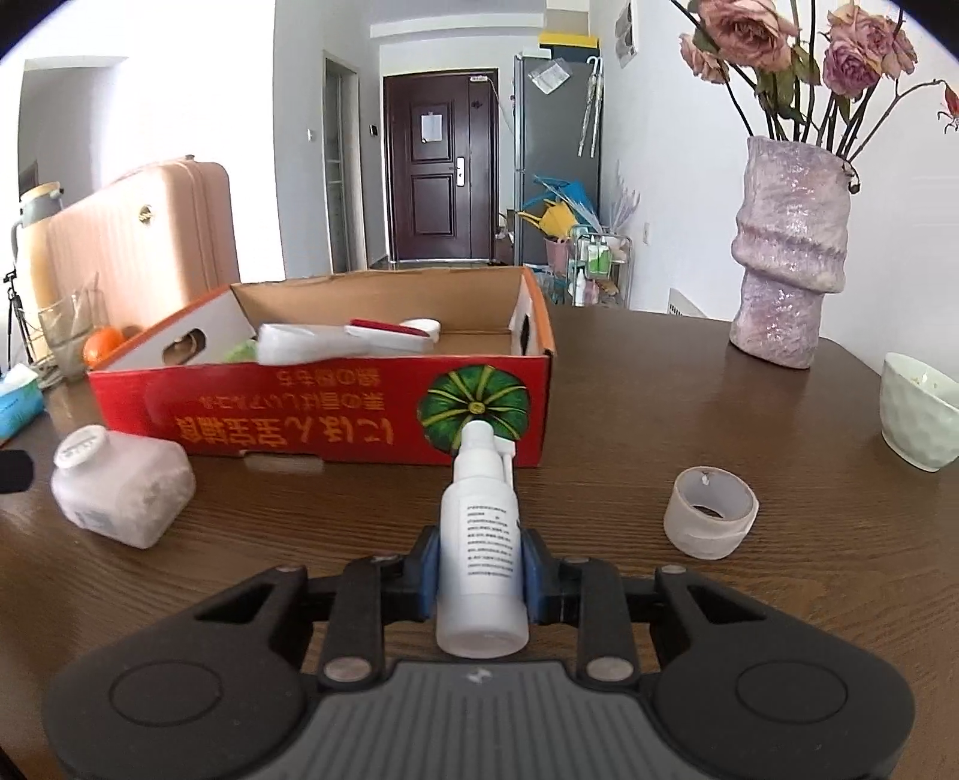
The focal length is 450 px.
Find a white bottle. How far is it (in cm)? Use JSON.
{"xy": [480, 610], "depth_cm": 10.8}
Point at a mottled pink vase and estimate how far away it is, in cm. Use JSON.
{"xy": [794, 215], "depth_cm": 31.4}
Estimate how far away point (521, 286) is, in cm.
40.9
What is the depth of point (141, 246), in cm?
39.1
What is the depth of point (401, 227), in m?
4.372
